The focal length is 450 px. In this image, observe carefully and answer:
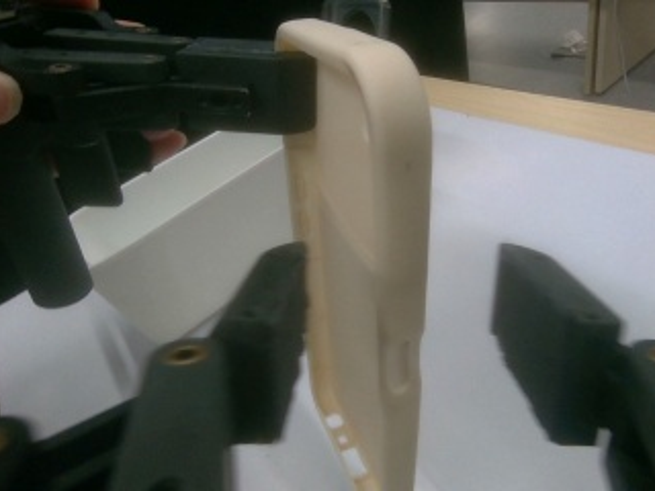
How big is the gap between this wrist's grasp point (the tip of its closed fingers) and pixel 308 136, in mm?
57

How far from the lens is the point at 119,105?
0.124 m

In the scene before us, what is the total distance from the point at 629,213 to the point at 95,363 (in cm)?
42.0

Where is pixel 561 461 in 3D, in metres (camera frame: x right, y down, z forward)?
(0.112, 0.103, 0.203)

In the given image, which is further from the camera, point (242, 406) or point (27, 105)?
point (27, 105)

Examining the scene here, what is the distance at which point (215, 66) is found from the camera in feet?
0.416

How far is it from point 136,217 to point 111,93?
0.283 m

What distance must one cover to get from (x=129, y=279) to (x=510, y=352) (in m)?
0.278

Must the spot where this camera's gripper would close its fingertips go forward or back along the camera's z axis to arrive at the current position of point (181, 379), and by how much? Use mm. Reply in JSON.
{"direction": "back", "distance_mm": 48}

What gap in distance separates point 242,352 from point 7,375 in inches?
16.47

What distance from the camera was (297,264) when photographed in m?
0.095

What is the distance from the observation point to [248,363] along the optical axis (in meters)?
0.073

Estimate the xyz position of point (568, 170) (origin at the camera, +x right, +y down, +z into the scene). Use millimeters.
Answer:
(200, -62, 354)

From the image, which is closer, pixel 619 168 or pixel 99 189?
pixel 99 189

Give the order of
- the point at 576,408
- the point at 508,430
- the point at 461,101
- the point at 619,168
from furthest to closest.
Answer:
the point at 461,101 > the point at 619,168 > the point at 508,430 > the point at 576,408

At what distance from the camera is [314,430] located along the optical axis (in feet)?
0.852

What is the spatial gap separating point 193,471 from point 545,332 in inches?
2.26

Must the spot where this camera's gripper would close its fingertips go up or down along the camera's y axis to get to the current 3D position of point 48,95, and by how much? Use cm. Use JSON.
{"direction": "up", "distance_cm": 4.5}

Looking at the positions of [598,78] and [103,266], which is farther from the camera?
[598,78]

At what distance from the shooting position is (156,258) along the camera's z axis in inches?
12.24

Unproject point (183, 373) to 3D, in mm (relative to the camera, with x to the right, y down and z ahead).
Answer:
(-20, 18, 65)

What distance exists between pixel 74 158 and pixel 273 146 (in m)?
0.292

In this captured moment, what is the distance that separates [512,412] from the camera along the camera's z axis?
0.228m

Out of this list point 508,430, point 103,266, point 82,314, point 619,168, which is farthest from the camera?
point 82,314

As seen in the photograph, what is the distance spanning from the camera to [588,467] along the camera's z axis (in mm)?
198

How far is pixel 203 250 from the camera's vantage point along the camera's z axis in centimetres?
32.8

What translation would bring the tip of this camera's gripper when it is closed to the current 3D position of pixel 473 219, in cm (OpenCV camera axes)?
(9.9, -2.7, 23.5)
